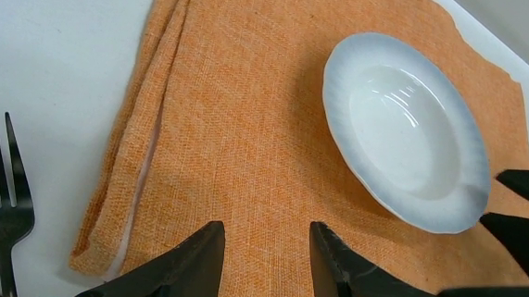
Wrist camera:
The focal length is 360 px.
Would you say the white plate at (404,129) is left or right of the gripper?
Going by the photo, right.
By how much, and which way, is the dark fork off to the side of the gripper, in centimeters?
Close to 12.1 cm to the left.
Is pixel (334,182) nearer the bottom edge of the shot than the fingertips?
No.
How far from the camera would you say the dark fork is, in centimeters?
That's 16.6 cm.
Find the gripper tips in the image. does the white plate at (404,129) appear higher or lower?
The white plate at (404,129) is higher in the image.
